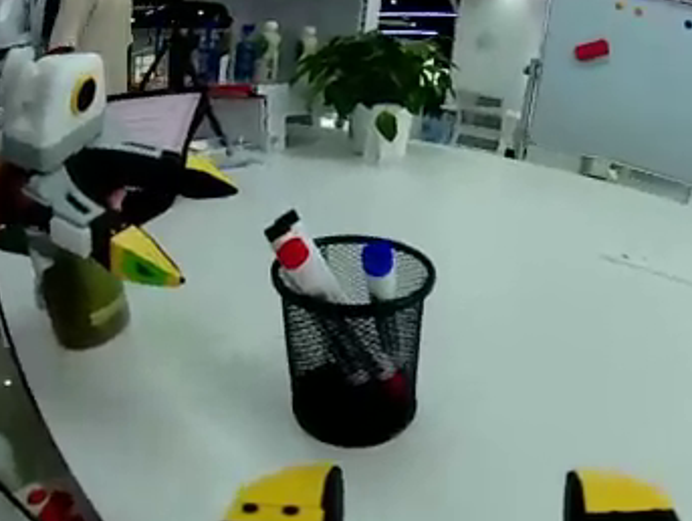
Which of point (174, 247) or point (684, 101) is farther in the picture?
point (684, 101)

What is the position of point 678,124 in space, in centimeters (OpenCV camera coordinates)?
(97.4, -43.5, 94.5)

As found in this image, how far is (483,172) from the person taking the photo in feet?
3.013

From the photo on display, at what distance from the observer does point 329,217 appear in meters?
0.598

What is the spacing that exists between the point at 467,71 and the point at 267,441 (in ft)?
18.211

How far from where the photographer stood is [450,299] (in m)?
0.389

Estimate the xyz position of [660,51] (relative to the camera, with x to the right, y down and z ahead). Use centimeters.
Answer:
(89.9, -66.1, 90.8)

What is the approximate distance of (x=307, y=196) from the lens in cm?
68.6

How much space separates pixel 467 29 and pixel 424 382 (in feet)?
18.309

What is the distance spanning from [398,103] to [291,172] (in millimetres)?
291

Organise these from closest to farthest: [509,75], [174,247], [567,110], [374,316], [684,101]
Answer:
[374,316] < [174,247] < [684,101] < [567,110] < [509,75]

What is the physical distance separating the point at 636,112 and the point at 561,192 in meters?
0.584

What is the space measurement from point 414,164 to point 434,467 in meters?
0.804

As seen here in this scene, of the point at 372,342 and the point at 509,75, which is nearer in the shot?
the point at 372,342

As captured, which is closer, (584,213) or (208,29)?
(584,213)

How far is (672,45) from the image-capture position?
0.875 meters

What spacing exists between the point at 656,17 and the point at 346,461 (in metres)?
1.408

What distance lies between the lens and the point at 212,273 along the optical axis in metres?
0.439

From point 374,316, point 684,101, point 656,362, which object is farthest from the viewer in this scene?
point 684,101

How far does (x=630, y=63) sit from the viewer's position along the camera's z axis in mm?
986

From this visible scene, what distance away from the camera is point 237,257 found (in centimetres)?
47.3

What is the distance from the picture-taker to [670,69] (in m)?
0.905

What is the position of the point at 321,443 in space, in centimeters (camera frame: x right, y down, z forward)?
(-1.9, 10.6, 23.6)
